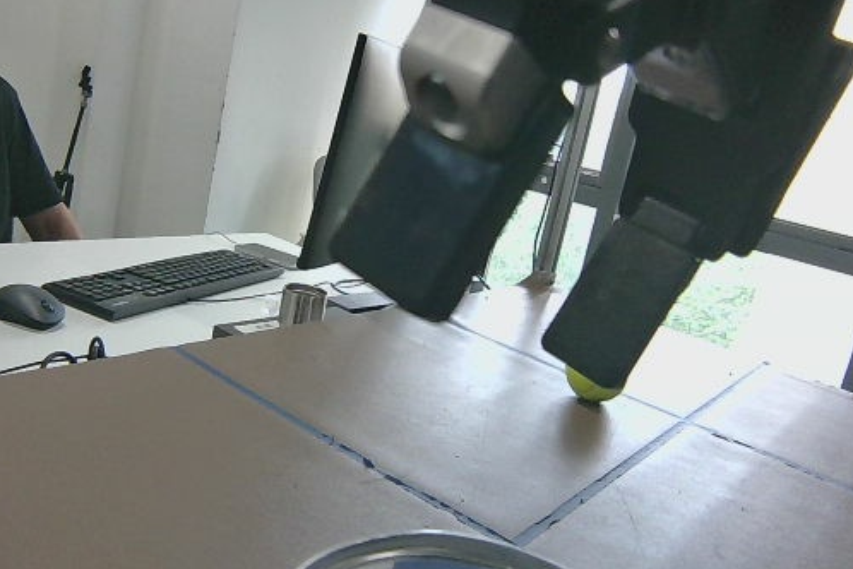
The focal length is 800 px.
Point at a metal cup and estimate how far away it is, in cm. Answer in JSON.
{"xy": [302, 305], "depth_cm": 100.2}
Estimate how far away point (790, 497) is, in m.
0.738
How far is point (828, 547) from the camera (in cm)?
65.7
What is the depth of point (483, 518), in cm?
59.2
